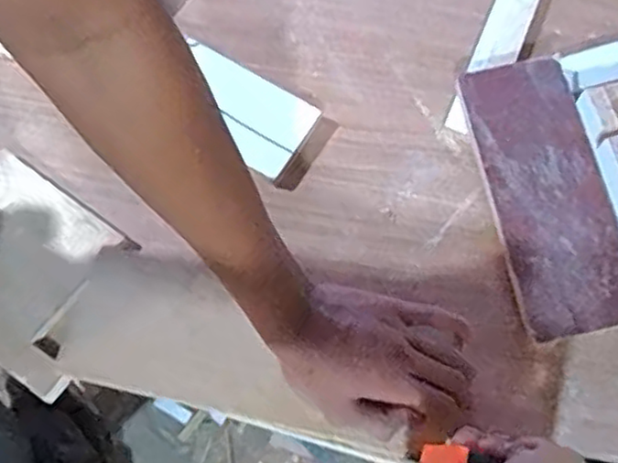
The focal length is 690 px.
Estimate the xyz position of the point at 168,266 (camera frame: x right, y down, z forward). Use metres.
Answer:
(-0.108, 0.027, 0.550)

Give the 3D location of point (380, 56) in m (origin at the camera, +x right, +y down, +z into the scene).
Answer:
(0.068, -0.165, 0.646)

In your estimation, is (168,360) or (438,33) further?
(438,33)

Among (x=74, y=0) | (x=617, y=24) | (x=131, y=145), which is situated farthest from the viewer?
(x=617, y=24)

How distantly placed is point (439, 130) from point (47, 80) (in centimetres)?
36.4

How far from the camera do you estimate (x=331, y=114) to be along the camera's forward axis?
0.620 m

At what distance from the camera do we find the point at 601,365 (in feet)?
1.722

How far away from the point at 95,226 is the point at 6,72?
0.189m

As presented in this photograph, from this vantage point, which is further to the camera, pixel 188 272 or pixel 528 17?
pixel 528 17

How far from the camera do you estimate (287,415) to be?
499mm

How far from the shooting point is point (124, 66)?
0.320 metres

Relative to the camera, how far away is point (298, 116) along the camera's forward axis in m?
0.605

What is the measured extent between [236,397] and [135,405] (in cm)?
83.2

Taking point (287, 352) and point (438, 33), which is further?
point (438, 33)

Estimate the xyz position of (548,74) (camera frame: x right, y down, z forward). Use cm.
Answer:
(20.9, -13.7, 58.4)

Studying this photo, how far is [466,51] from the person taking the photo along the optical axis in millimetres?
639

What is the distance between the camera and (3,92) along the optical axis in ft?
2.122

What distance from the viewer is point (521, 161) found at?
561 millimetres

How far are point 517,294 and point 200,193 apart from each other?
289 millimetres

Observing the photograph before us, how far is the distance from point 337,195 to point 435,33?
19.5 centimetres

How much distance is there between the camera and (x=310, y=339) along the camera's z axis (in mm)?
475

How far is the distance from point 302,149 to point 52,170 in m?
0.214

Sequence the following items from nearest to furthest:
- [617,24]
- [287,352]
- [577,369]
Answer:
[287,352], [577,369], [617,24]
